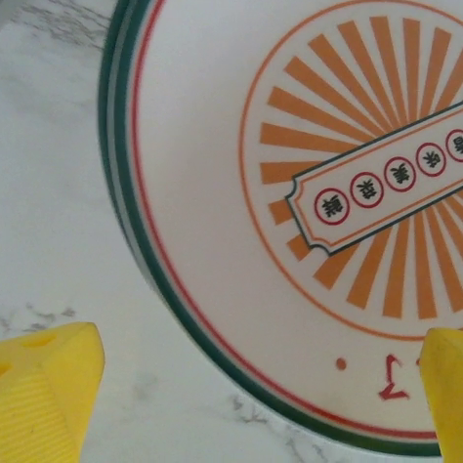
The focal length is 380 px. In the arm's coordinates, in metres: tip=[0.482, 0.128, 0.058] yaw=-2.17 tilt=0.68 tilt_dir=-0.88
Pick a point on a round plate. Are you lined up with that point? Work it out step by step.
Round plate: at (357, 189)
Spot straight below the gripper: (253, 338)
Offset right in the image ~ 0.036 m
Offset up in the image ~ 0.046 m
Image right, in the arm's axes = (cos(yaw), sin(yaw)) = (cos(-2.17), sin(-2.17)) = (-0.564, -0.826)
Image up, in the arm's axes = (-sin(yaw), cos(yaw)) = (0.826, -0.564)
Move = offset right * image right + offset up * image up = 0.036 * (-0.564, -0.826) + 0.046 * (0.826, -0.564) = (0.018, -0.056) m
Goal = tip + move = (0.482, 0.128) + (0.018, -0.056) = (0.500, 0.072) m
Length of the move = sqrt(0.018**2 + (-0.056)**2) = 0.059 m
Lined up (within 0.02 m)? 0.059 >= 0.02, so no
